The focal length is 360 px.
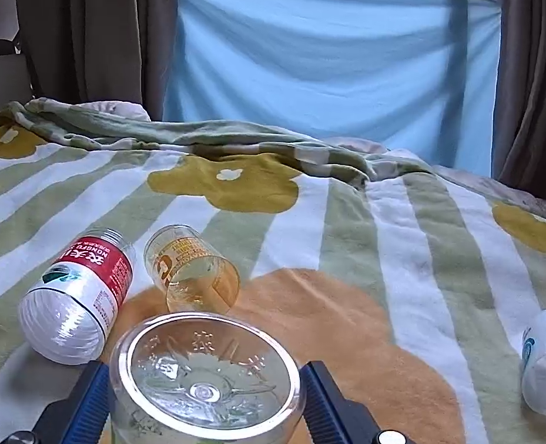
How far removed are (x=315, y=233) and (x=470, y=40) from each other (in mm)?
971

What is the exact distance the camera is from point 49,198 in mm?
447

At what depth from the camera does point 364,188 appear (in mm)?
599

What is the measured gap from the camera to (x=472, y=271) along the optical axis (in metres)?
0.377

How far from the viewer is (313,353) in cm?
25.3

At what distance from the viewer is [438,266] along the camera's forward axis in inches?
15.20

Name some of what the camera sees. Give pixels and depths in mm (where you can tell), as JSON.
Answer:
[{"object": "red-labelled clear cup", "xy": [79, 299]}, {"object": "orange-tinted cup", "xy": [190, 270], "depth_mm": 258}, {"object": "blanket", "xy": [379, 346], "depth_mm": 261}]

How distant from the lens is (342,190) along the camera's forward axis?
1.803 feet

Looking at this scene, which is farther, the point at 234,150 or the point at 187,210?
the point at 234,150

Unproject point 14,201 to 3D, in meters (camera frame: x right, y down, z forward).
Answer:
(-0.368, -0.043, 0.428)

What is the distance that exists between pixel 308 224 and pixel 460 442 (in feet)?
1.056

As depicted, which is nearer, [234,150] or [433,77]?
[234,150]

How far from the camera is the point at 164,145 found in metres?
0.695

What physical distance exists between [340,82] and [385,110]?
0.161 meters

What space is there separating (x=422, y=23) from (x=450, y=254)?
2.897 ft

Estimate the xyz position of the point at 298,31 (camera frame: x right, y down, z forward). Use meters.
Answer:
(0.103, -0.587, 1.007)

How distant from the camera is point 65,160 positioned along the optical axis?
22.97 inches
